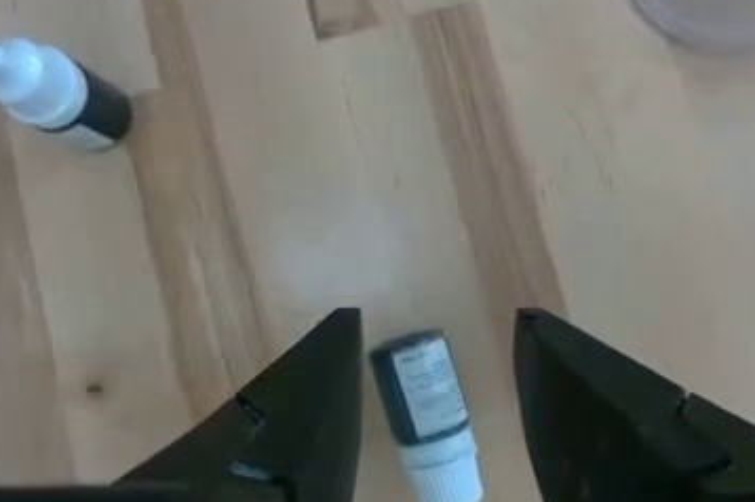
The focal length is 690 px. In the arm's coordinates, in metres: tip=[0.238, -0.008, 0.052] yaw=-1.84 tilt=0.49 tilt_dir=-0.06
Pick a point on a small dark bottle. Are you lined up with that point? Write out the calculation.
Small dark bottle: at (422, 395)
Where the gripper would land: (456, 333)
Gap right in the picture ≈ -0.008 m
Gap up in the picture ≈ -0.014 m
Picture right, in the arm's axes = (cos(yaw), sin(yaw)) = (cos(-1.84), sin(-1.84)) = (-0.266, -0.964)
Picture up, in the arm's axes = (-sin(yaw), cos(yaw)) = (0.964, -0.266)
Move = gap right · picture right + gap up · picture up = -0.008 · (-0.266, -0.964) + (-0.014) · (0.964, -0.266) = (-0.011, 0.011) m
Target = tip + move = (0.238, -0.008) + (-0.011, 0.011) = (0.227, 0.003) m
Length of the move = √((-0.011)² + 0.011²) = 0.016 m
Lined up (within 0.02 m)? 0.016 < 0.02, so yes
